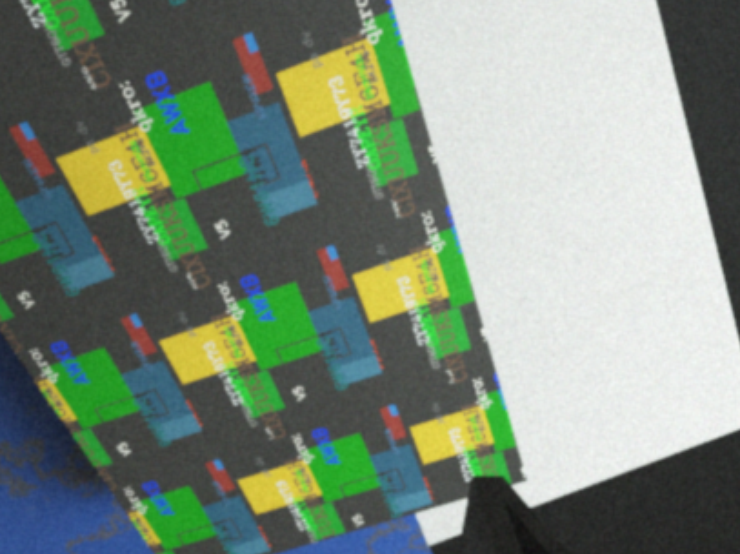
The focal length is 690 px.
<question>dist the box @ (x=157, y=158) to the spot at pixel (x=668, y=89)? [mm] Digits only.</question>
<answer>159</answer>
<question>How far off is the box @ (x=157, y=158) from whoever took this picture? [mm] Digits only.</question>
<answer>167</answer>
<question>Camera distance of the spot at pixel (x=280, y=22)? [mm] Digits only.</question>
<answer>156</answer>
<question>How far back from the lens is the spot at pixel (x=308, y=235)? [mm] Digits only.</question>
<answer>182</answer>
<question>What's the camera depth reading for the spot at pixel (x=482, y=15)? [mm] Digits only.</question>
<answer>207</answer>
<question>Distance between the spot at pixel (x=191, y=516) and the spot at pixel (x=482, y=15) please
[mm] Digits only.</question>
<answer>182</answer>
